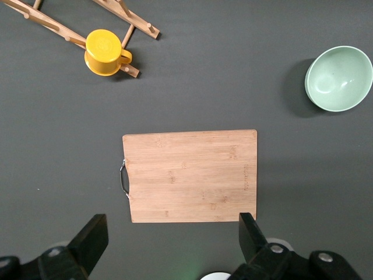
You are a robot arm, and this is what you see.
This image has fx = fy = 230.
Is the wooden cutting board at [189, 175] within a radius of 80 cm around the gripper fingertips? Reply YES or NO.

YES

